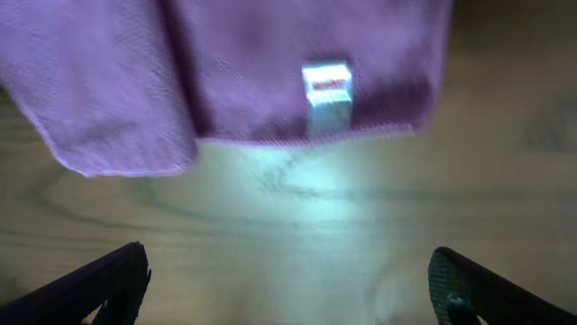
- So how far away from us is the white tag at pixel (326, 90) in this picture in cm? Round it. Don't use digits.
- Fourteen centimetres
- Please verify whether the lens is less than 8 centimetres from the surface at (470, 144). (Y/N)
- N
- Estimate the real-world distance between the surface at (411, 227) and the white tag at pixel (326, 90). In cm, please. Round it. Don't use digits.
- Ten centimetres
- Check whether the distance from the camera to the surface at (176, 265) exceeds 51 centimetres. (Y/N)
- N
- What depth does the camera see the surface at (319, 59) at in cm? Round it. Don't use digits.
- Fourteen centimetres
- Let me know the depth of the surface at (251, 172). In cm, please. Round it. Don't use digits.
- Eighteen centimetres
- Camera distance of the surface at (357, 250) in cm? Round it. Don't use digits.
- Nineteen centimetres
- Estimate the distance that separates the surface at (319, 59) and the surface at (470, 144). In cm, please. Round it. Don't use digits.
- Nine centimetres
